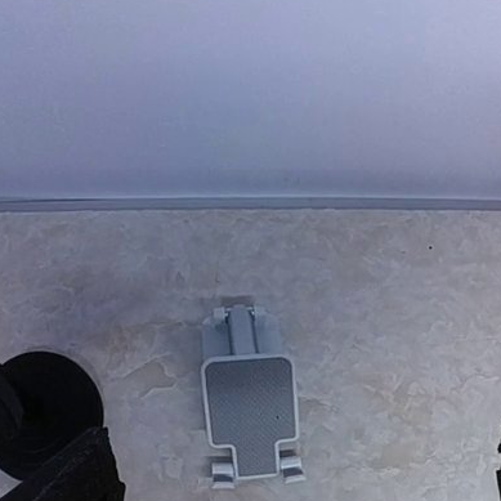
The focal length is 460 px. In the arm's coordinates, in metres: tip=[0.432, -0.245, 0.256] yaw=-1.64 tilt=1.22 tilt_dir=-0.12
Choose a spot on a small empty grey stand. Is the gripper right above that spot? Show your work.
Small empty grey stand: pixel (250, 403)
Where the gripper would land: below the image
Offset right in the image ≈ -0.011 m
Offset up in the image ≈ 0.091 m
Image right, in the arm's axes = (cos(yaw), sin(yaw)) = (cos(-1.64), sin(-1.64)) = (-0.069, -0.998)
Image up, in the arm's axes = (-sin(yaw), cos(yaw)) = (0.998, -0.069)
Move = offset right * image right + offset up * image up = -0.011 * (-0.069, -0.998) + 0.091 * (0.998, -0.069) = (0.092, 0.005) m
New position = tip + move = (0.432, -0.245) + (0.092, 0.005) = (0.524, -0.240) m
Distance to move = sqrt(0.092^2 + 0.005^2) = 0.092 m
Lined up (within 0.02 m)? 0.092 >= 0.02, so no
